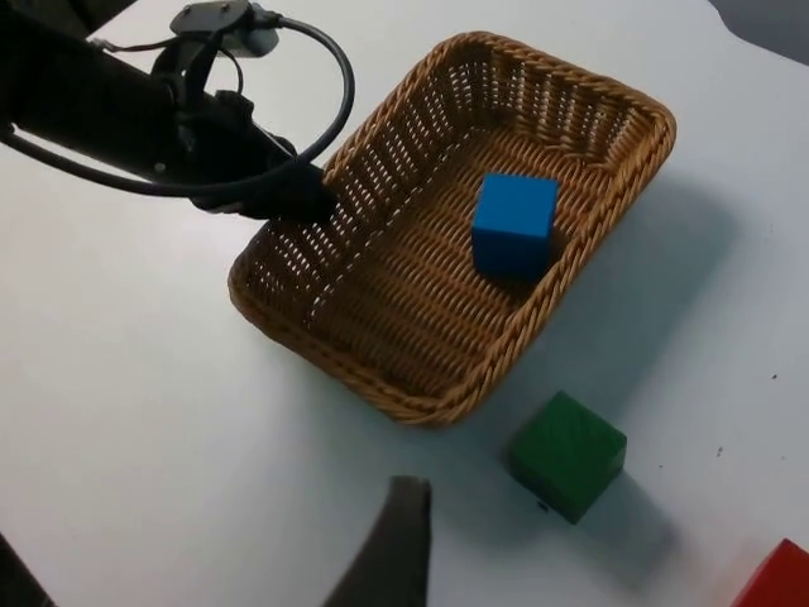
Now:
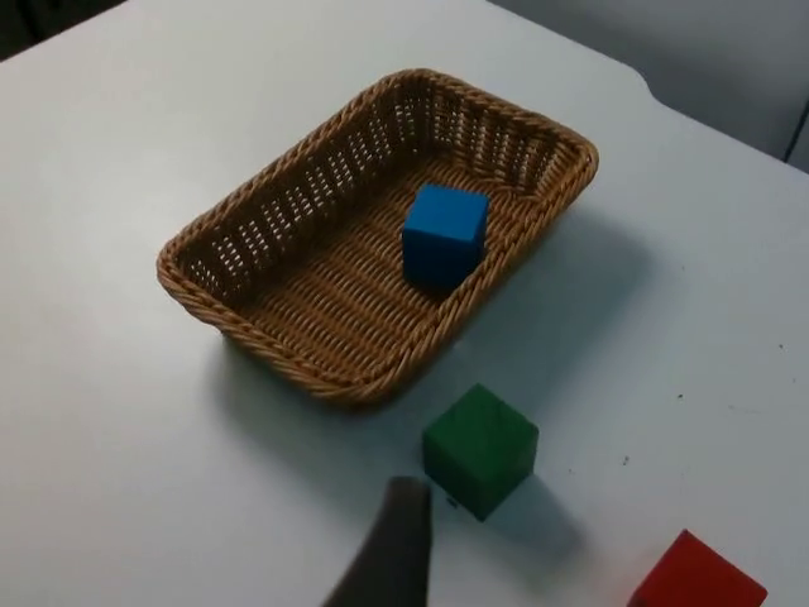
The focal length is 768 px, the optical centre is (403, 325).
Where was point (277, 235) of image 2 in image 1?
[340, 231]
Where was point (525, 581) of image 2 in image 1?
[621, 585]
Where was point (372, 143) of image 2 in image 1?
[429, 118]
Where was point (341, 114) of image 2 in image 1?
[396, 94]
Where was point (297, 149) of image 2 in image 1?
[354, 139]
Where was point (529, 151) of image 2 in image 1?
[597, 116]
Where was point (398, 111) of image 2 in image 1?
[454, 80]
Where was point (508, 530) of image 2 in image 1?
[601, 533]
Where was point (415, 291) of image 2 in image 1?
[487, 282]
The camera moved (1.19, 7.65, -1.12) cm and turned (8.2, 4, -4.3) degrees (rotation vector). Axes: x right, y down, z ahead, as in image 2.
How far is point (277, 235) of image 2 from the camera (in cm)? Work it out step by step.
Match in image 1: (340, 231)
Lens distortion: small
Corrected for the turn = (340, 231) rotated by (-8.2, -4, 4.3) degrees = (289, 335)
Disparity in y = 335 - 235 = 100 px
Pixels from centre = 335 - 325 = 10 px
Depth = (focal length * move down - pixels from centre * move ahead) / disparity = (768 * 7.65 - 10 * (-1.12)) / 100 = (5875.2 - (-11.2)) / 100 = 5886.4 / 100 = 58.9 cm
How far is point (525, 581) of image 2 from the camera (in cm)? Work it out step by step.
Match in image 1: (621, 585)
Lens distortion: small
Corrected for the turn = (621, 585) rotated by (-8.2, -4, 4.3) degrees = (551, 724)
Disparity in y = 724 - 581 = 143 px
Pixels from centre = 724 - 325 = 399 px
Depth = (focal length * move down - pixels from centre * move ahead) / disparity = (768 * 7.65 - 399 * (-1.12)) / 143 = (5875.2 - (-446.88)) / 143 = 6322.08 / 143 = 44.2 cm
